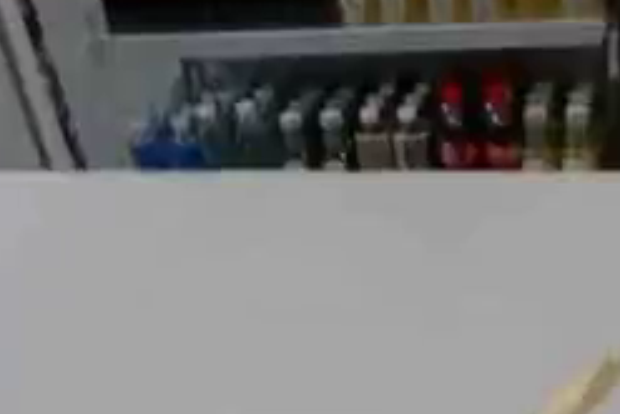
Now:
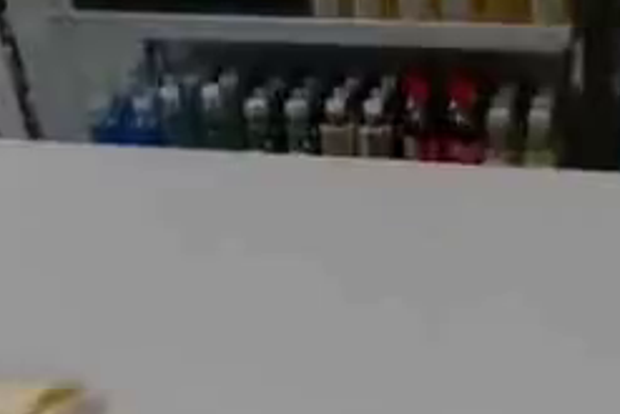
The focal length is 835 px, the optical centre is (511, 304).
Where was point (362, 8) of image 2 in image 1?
[391, 14]
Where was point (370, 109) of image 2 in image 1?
[404, 115]
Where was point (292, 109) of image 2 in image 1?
[327, 119]
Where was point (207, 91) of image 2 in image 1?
[242, 107]
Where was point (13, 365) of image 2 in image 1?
[28, 409]
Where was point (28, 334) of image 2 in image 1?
[44, 376]
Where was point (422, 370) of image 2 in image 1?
[447, 399]
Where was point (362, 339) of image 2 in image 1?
[384, 367]
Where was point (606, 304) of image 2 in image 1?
out of view
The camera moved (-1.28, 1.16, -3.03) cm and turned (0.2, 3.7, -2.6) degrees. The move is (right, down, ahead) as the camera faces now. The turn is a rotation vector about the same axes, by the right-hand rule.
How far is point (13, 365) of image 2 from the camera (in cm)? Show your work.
Match in image 1: (28, 409)
Lens distortion: small
Without the rotation = (28, 409) rotated by (-0.2, -3.7, 2.6) degrees = (-52, 392)
Parallax in x = -52 - 13 = -65 px
Pixels from centre = -52 - 511 = -563 px
Depth = (focal length * move right - pixels from centre * move ahead) / parallax = (835 * (-1.28) - (-563) * (-3.03)) / (-65) = (-1068.8 - 1705.89) / (-65) = -2774.69 / (-65) = 42.7 cm
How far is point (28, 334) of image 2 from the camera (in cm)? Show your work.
Match in image 1: (44, 376)
Lens distortion: small
Without the rotation = (44, 376) rotated by (-0.2, -3.7, 2.6) degrees = (-33, 358)
Parallax in x = -33 - 28 = -61 px
Pixels from centre = -33 - 511 = -544 px
Depth = (focal length * move right - pixels from centre * move ahead) / parallax = (835 * (-1.28) - (-544) * (-3.03)) / (-61) = (-1068.8 - 1648.32) / (-61) = -2717.12 / (-61) = 44.5 cm
